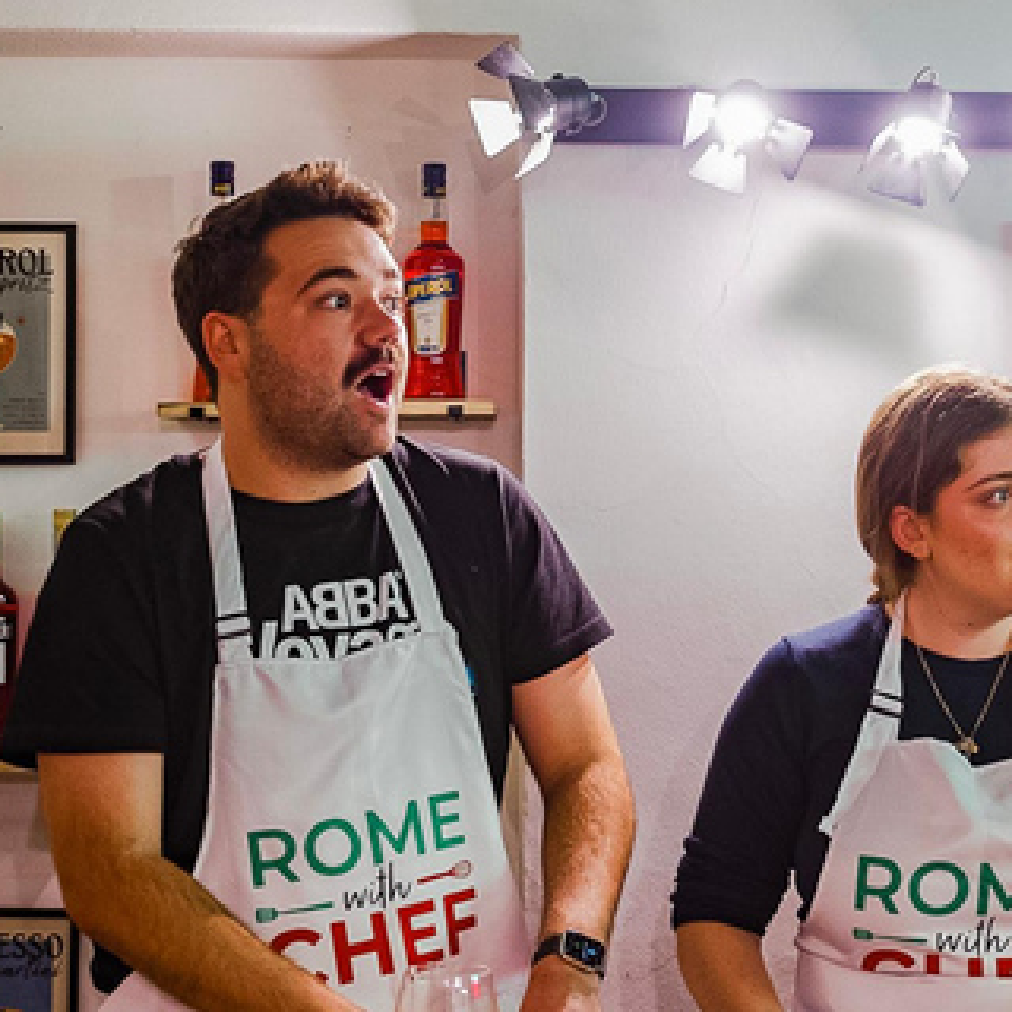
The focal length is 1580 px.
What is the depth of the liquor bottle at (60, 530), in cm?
268.0
